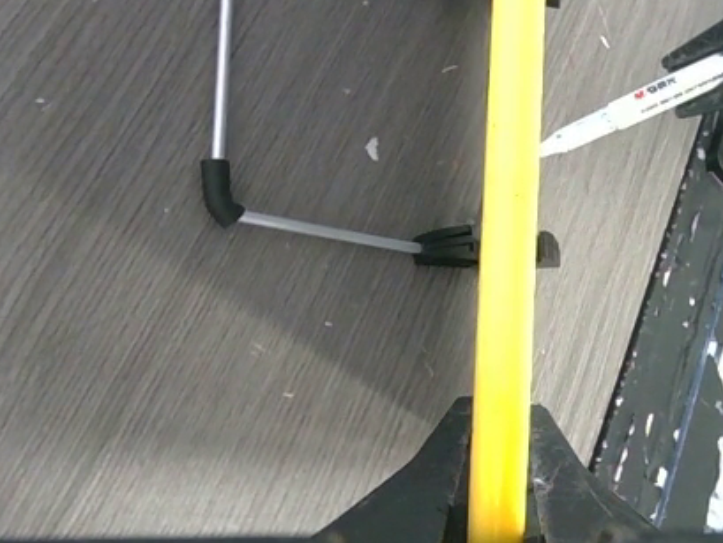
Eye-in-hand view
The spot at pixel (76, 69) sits 11.8 inches from the camera.
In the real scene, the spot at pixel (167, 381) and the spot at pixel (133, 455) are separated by 1.1 inches, point to point.
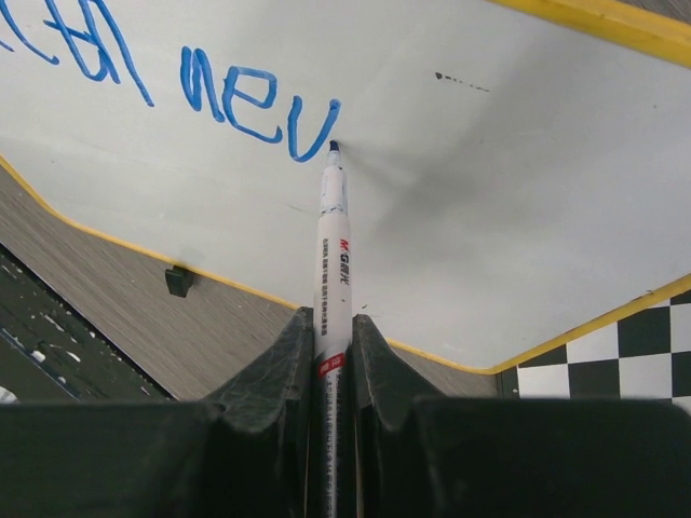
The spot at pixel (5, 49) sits 7.1 inches from the camera.
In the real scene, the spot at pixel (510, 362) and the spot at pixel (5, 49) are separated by 12.2 inches, point to point.
